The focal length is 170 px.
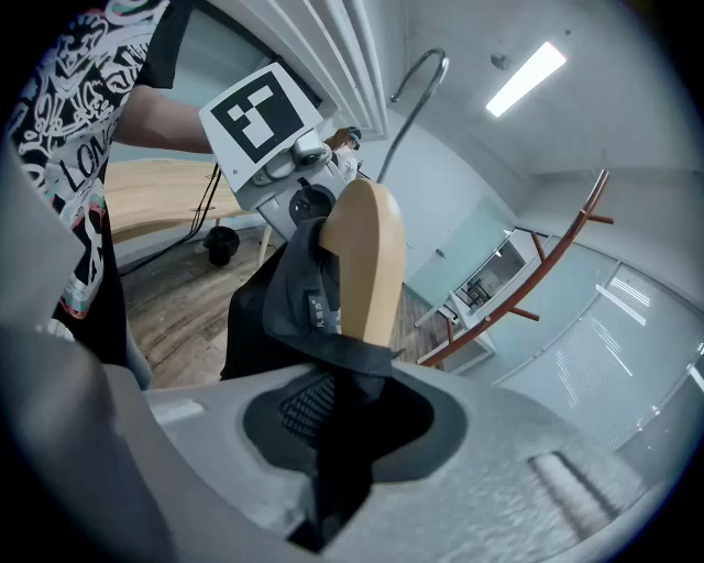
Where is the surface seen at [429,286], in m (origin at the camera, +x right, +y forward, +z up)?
(1.490, 3.156, -0.145)

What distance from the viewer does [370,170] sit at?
2.629m

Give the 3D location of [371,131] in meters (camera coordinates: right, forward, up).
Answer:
(0.284, 2.325, 2.576)

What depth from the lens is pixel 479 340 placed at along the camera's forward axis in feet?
4.807

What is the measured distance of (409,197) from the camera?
264.4cm

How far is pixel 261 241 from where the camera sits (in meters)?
1.806

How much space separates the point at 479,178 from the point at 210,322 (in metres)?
3.929

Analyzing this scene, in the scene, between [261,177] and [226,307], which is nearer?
[261,177]

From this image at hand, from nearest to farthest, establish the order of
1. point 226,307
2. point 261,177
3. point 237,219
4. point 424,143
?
point 261,177 → point 226,307 → point 237,219 → point 424,143

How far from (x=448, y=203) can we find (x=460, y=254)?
955 mm

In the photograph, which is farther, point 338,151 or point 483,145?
point 483,145

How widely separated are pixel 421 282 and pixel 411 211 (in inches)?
53.55

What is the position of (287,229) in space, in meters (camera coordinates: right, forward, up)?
(-0.069, 0.161, 0.052)

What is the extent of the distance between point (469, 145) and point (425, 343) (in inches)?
132.01

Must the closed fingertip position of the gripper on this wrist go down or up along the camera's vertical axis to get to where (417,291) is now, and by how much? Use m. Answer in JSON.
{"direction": "down", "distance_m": 0.207}

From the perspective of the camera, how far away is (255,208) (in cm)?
13.7

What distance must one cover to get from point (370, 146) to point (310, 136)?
10.576ft

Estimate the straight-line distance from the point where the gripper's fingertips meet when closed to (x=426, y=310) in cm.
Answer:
345.4

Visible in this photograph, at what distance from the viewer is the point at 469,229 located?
8.495 feet

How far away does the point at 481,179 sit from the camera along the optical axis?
7.246ft

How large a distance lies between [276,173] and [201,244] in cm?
175.7

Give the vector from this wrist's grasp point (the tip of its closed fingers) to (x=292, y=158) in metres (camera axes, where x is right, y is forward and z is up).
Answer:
(-0.049, 0.018, 0.161)

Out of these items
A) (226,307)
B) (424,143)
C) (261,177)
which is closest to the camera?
(261,177)

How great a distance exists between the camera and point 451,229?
8.762 feet

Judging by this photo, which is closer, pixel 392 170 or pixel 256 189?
pixel 256 189

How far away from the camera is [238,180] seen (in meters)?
0.097

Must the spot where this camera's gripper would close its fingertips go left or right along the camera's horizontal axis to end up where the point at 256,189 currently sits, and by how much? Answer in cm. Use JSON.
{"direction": "left", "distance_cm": 8.3}
